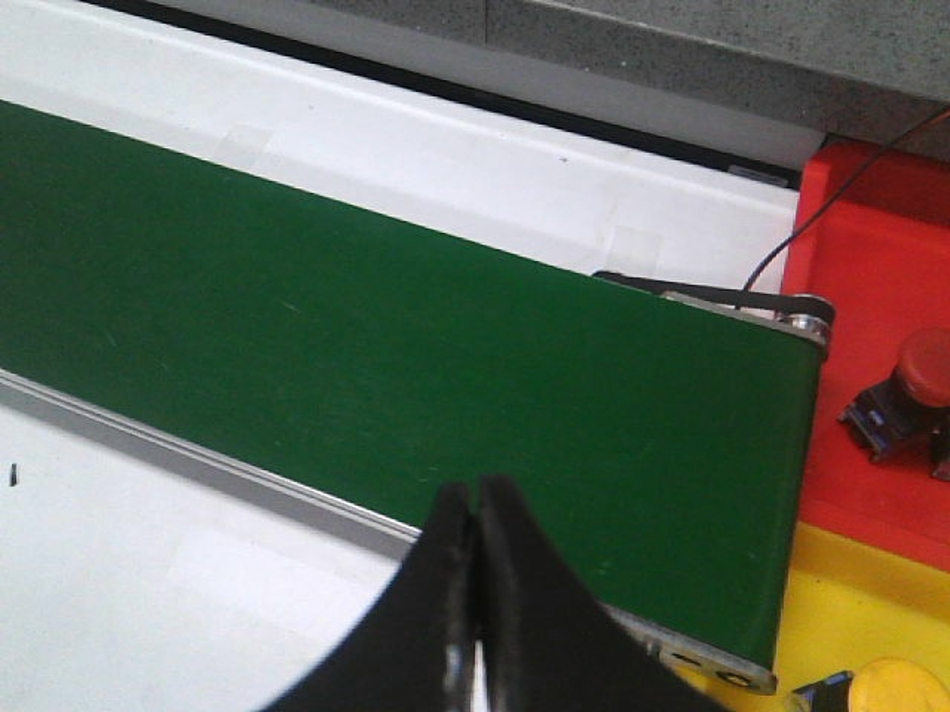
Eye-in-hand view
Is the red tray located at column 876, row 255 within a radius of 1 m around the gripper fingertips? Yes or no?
yes
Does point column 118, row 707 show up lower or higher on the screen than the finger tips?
lower
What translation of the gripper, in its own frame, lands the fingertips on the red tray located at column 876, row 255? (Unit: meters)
0.244 m right; 0.040 m down; 0.345 m forward
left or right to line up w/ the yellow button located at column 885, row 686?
right
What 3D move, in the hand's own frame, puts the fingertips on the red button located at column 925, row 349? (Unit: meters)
0.201 m right; 0.050 m down; 0.214 m forward
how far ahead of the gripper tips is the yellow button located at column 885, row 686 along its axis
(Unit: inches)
4.1 in
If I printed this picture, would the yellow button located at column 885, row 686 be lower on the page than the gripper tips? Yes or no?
yes
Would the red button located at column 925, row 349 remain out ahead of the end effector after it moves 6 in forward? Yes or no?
yes
